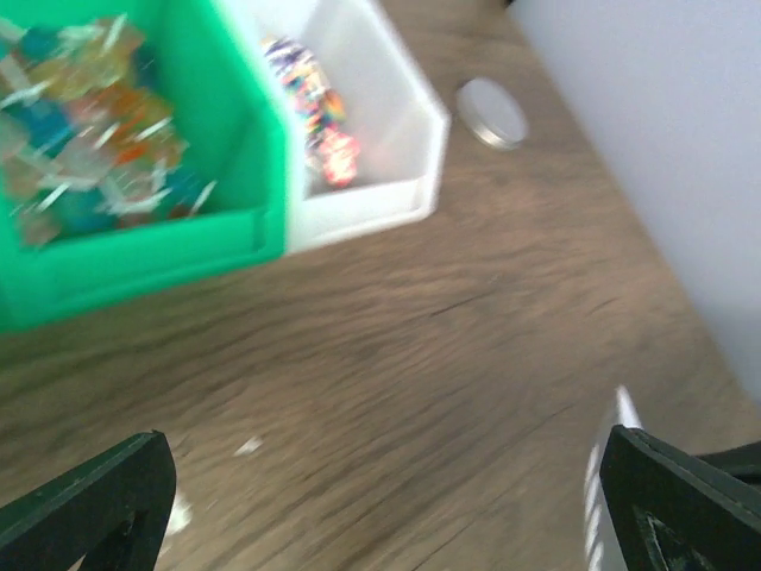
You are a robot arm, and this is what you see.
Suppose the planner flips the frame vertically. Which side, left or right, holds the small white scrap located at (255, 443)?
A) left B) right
A) left
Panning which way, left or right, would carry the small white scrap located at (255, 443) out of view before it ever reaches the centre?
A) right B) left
A) right
